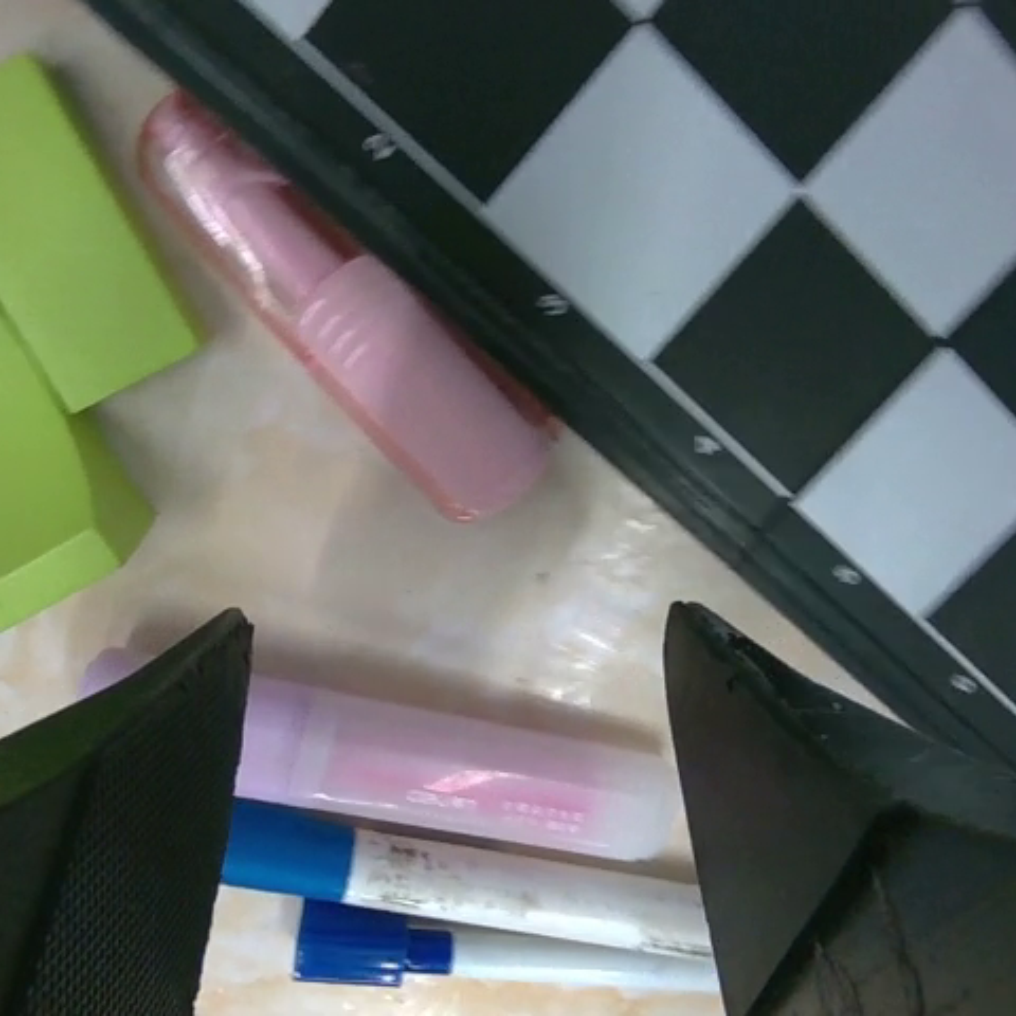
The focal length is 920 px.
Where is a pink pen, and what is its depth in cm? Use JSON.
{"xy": [390, 360], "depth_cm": 15.5}
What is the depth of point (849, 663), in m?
0.170
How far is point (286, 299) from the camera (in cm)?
15.2
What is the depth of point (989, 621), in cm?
17.0
